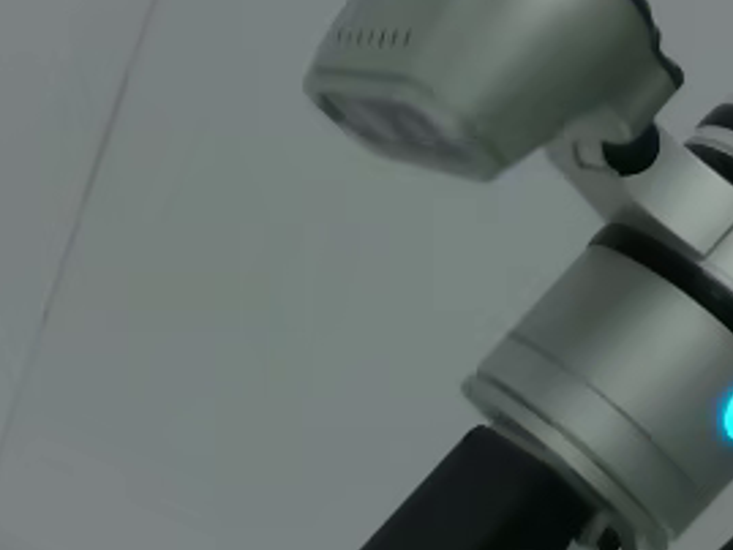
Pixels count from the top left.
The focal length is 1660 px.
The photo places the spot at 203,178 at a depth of 101 cm.
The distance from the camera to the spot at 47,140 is 105 cm.
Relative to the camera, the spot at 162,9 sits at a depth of 103 cm.
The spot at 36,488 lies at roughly 101 cm from the camera.
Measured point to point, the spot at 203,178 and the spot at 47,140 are 12 cm apart.
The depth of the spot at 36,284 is 104 cm.
